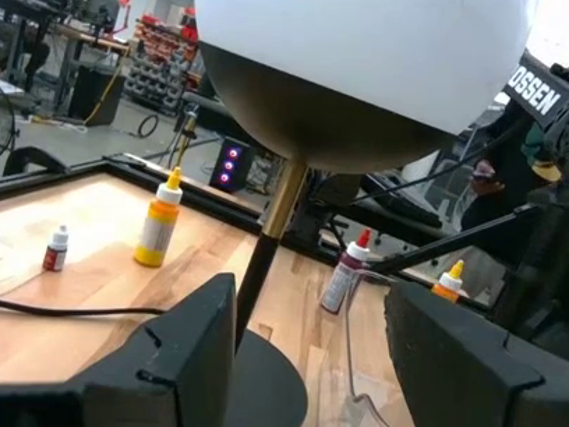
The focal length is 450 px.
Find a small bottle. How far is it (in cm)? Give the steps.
Pixel: (163, 211)
Edge pixels: (146, 265), (177, 168)
Size in pixels = √((177 - 146)² + (265 - 168)²) = 102 px
Real size ≈ 13.0 cm
Distance = focal length · real size / size in pixels = 450 · 13.0 / 102 = 57.4 cm
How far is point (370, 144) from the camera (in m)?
0.265
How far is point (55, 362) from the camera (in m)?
0.365
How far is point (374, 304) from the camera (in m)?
0.691
